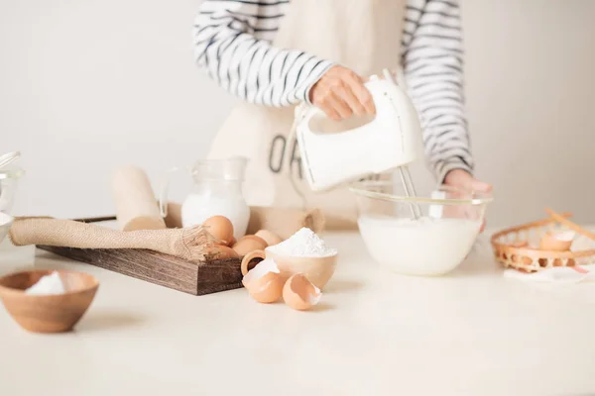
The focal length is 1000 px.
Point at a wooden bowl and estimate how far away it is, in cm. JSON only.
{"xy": [297, 265], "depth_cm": 138.2}
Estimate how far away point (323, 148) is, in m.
1.598
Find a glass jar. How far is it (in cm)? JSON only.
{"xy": [215, 194], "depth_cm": 163.4}
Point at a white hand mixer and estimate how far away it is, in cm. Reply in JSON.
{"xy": [363, 141], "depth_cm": 155.6}
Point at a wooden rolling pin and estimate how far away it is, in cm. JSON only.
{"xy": [135, 200], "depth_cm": 167.8}
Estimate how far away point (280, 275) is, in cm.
138.3
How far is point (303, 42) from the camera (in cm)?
209.8
